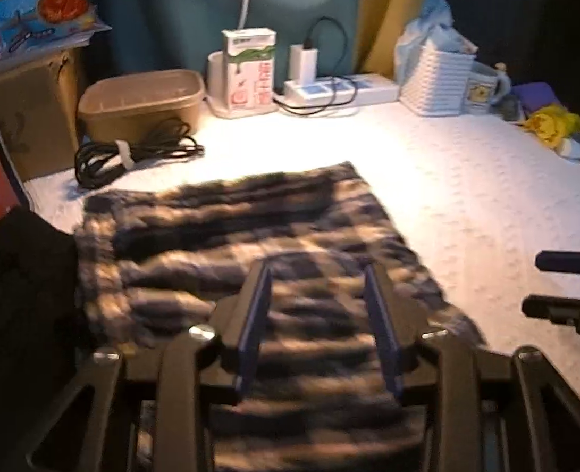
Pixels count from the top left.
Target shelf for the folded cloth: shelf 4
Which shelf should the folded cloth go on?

Shelf 4

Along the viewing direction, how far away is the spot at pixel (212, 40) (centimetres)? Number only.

39.7

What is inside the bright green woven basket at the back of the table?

The woven basket is white, not bright green, and something light blue is sticking out of it.

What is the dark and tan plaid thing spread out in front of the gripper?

It is a piece of plaid fabric, possibly a garment.

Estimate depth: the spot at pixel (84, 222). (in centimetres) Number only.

18.0

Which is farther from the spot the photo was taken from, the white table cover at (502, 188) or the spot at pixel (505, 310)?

white table cover at (502, 188)

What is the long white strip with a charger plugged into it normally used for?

Powering several electrical devices

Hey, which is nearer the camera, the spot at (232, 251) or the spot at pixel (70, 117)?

spot at (232, 251)

